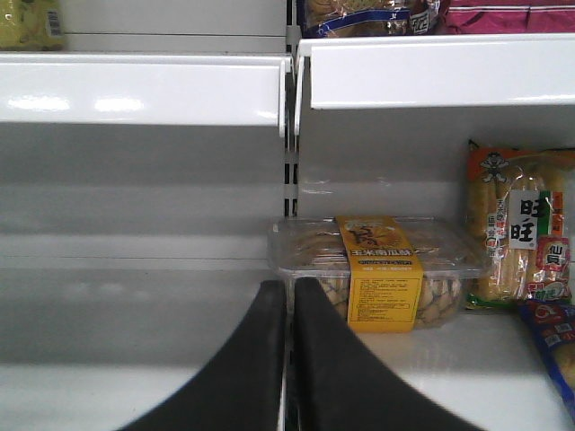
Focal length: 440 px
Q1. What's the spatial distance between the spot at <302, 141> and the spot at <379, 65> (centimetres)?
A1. About 37.3 centimetres, straight-line.

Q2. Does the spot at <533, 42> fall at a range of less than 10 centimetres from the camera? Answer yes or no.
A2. no

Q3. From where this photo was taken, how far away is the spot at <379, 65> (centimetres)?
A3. Roughly 19.9 centimetres.

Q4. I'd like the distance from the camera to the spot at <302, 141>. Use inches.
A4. Approximately 22.5 inches.

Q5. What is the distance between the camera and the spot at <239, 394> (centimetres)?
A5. Looks like 6.6 centimetres.

